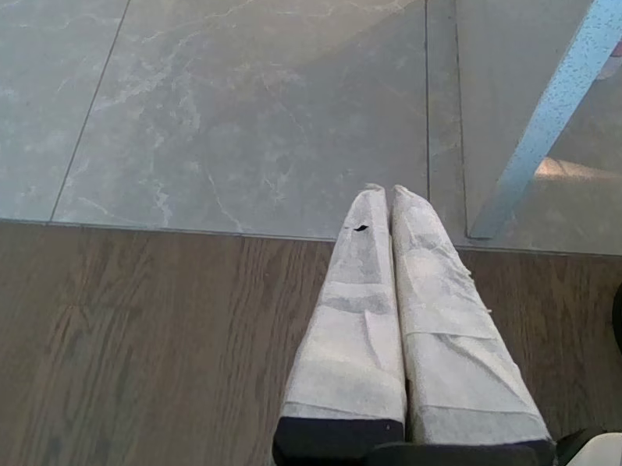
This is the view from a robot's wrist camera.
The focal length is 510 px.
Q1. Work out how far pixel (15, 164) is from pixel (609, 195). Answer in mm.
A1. 1004 mm

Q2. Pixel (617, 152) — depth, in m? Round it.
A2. 0.85 m

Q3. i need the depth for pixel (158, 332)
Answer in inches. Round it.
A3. 29 in

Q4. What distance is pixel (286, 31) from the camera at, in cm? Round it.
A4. 101 cm

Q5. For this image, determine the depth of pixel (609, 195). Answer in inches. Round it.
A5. 32 in

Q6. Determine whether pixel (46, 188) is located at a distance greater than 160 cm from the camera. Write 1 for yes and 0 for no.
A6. 0

